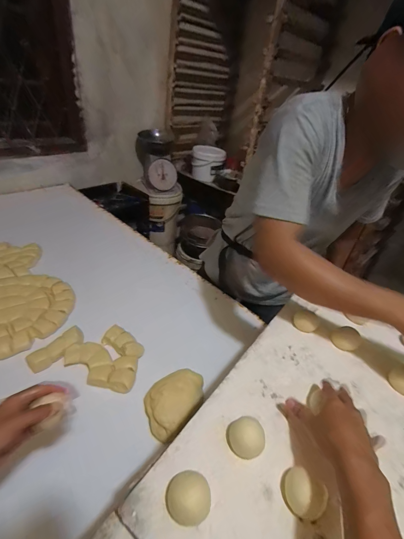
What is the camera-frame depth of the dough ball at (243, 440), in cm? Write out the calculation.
Edge pixels: (245, 416), (245, 459)
Real size parallel to the image plane: about 5.9 cm
Size in the image = 459 - 416 = 43 px
Focal length: about 270 px
Depth = focal length * real size / size in the image = 270 * 5.9 / 43 = 37.0 cm
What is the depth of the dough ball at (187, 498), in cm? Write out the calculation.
Edge pixels: (187, 470), (187, 527)
Real size parallel to the image plane: about 6.5 cm
Size in the image = 527 - 470 = 57 px
Depth = focal length * real size / size in the image = 270 * 6.5 / 57 = 30.8 cm
